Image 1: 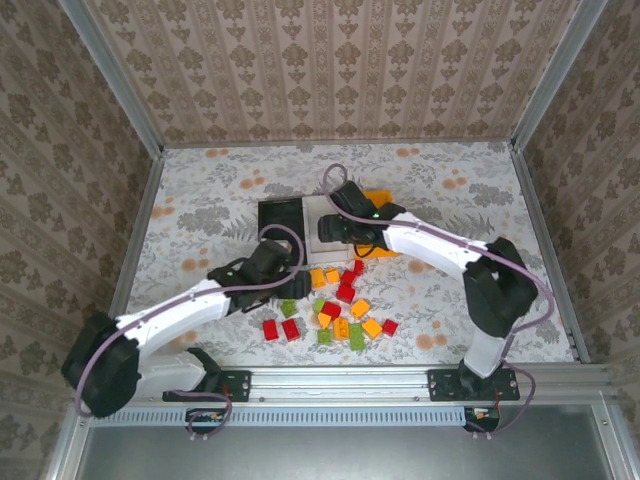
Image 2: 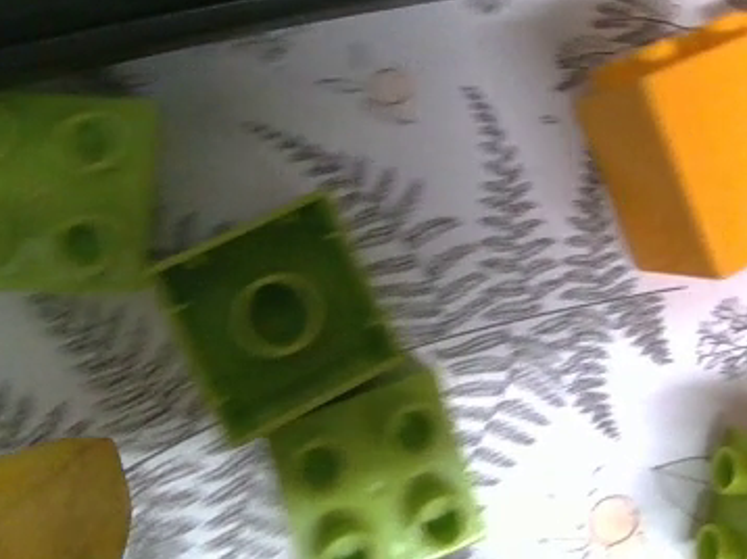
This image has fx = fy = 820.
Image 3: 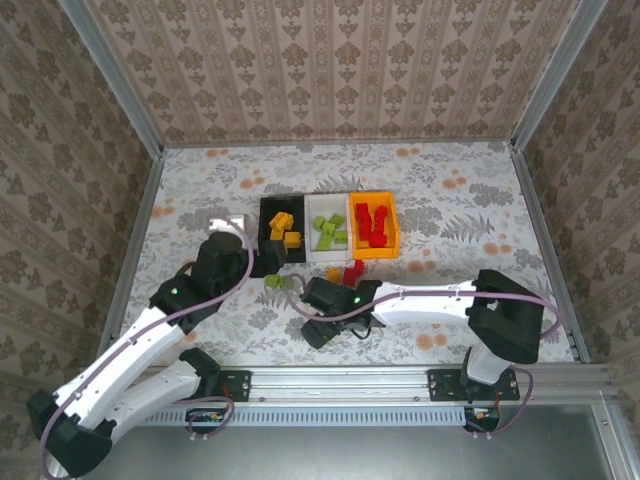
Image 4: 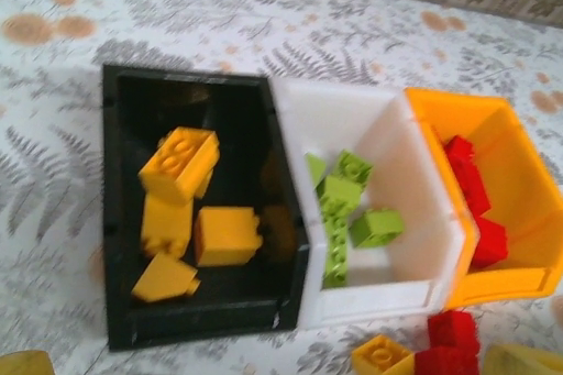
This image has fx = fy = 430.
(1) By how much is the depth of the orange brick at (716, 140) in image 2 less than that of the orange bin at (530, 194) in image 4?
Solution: 23.0 cm.
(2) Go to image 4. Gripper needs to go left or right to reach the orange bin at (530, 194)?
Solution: Right.
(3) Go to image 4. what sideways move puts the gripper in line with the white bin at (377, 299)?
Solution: 8.2 cm to the right.
